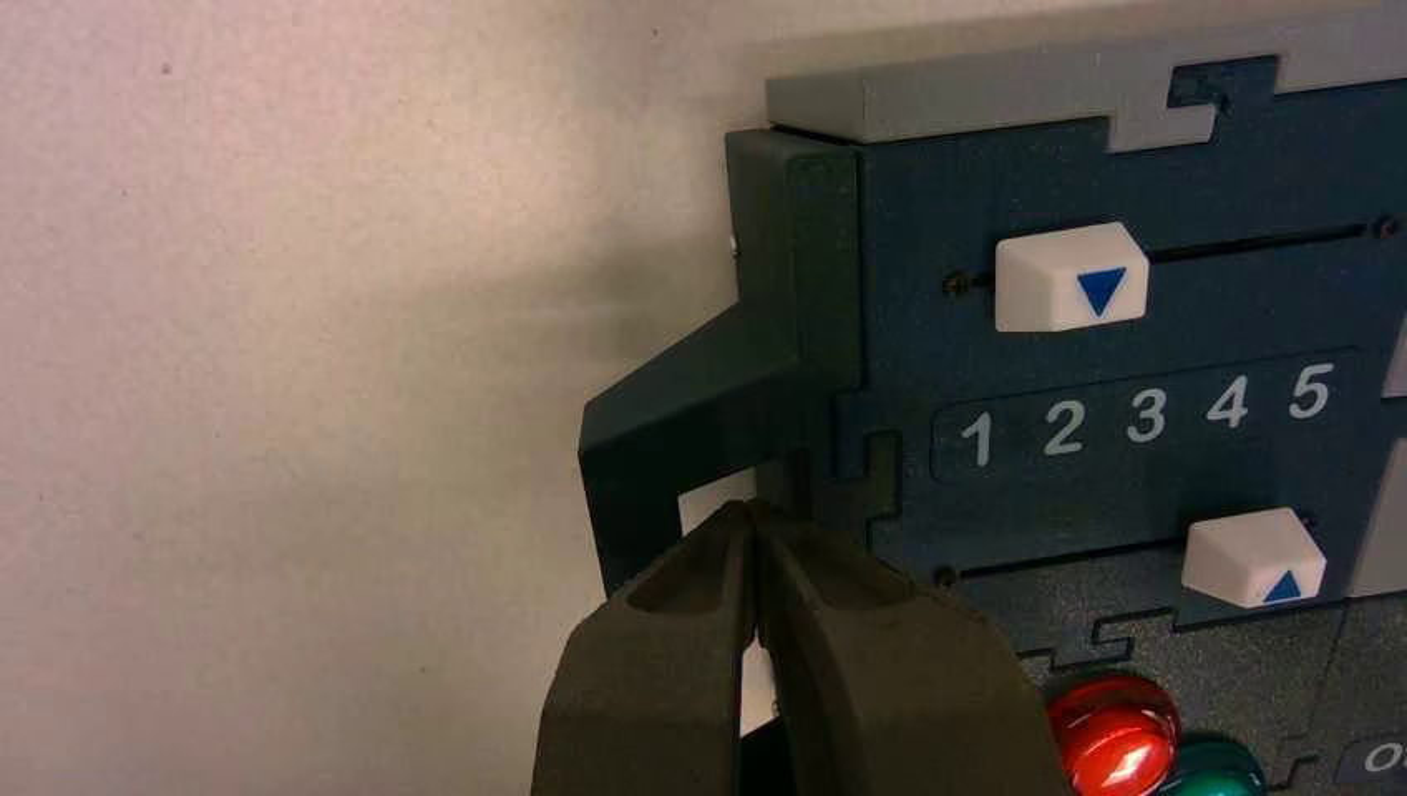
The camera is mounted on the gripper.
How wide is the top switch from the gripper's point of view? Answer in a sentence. Side to side, the width of the top switch is about 0.013 m.
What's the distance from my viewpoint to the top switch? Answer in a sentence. The camera is separated from the top switch by 0.090 m.
